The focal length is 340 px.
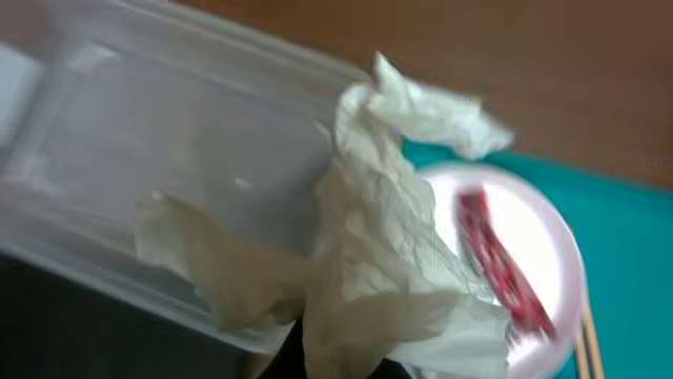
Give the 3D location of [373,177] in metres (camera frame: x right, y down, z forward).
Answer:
(0.010, -0.003, 0.090)

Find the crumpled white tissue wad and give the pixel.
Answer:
[389,262]

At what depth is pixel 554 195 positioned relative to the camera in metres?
0.288

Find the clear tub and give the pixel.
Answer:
[158,137]

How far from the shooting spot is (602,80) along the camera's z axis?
29.7 cm

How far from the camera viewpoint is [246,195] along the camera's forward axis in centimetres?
29.9

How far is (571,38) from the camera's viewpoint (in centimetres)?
30.0

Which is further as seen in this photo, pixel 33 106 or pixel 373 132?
pixel 33 106

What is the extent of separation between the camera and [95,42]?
1.024 feet

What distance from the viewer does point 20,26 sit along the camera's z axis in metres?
0.300

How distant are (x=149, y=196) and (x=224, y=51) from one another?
0.479 feet

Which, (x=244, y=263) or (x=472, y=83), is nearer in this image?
(x=244, y=263)

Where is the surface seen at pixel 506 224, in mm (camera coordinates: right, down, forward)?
(141, 29, 285)

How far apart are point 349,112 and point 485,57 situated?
0.262 m

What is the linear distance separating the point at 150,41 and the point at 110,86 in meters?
0.056

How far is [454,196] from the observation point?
28.8cm

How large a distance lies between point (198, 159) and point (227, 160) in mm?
27

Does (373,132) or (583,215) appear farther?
(583,215)

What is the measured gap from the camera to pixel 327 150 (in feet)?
0.981
